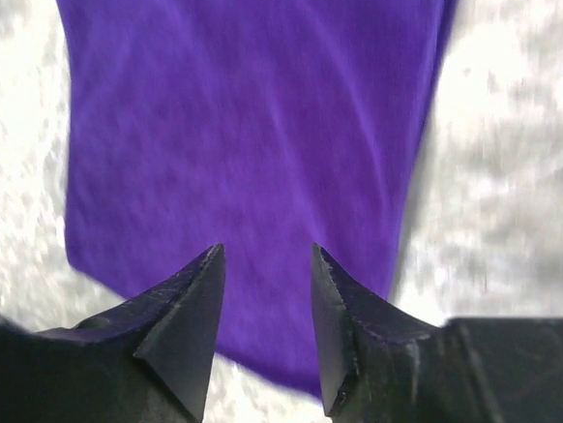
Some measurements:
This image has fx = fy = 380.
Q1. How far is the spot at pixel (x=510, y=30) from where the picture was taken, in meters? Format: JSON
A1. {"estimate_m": 0.174}

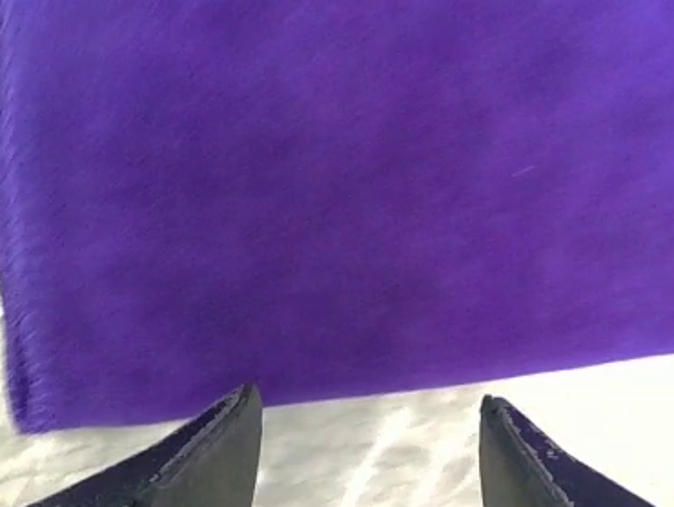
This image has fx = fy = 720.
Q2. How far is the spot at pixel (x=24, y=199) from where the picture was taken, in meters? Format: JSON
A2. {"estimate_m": 0.172}

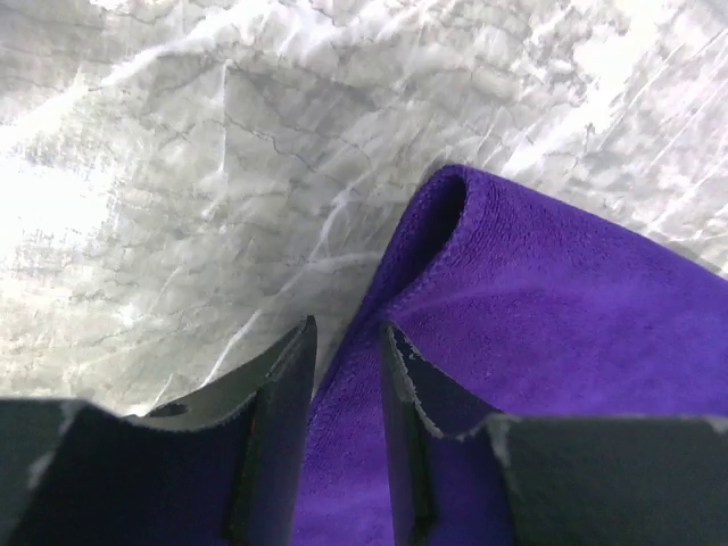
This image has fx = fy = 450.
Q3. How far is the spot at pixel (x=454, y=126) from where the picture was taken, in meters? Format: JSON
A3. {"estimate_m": 0.137}

